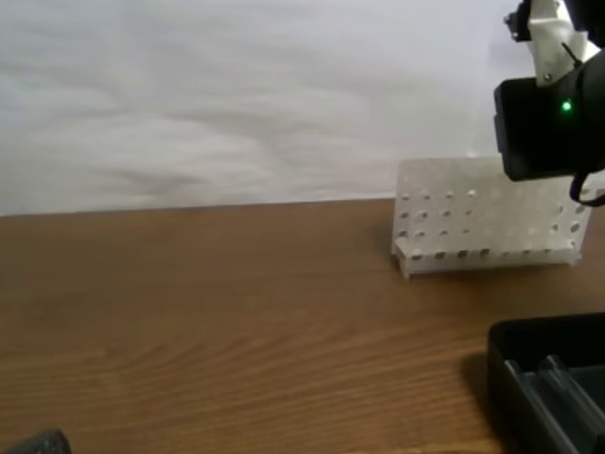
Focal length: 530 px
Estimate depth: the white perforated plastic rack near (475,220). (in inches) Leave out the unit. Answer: 18.6
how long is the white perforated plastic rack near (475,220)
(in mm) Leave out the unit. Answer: 183
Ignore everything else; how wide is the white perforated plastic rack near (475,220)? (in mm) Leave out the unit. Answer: 102
